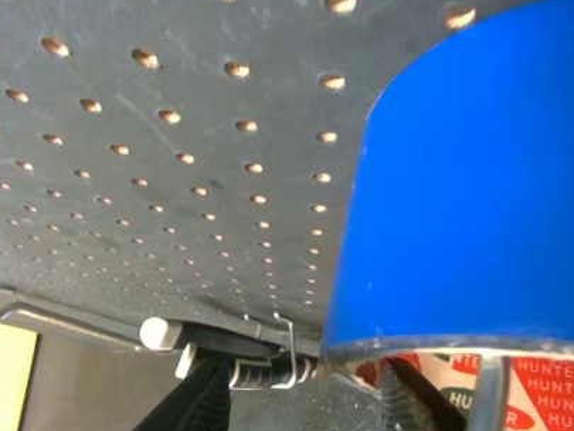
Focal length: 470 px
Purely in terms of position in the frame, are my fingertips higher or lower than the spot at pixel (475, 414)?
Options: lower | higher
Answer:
higher
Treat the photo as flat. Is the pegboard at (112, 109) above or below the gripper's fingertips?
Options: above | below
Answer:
above
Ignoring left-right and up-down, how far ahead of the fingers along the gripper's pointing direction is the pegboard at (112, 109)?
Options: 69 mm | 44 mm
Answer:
44 mm
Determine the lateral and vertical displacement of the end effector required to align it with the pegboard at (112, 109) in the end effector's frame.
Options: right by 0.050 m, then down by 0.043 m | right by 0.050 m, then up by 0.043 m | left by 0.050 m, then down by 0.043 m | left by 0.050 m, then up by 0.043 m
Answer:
left by 0.050 m, then up by 0.043 m
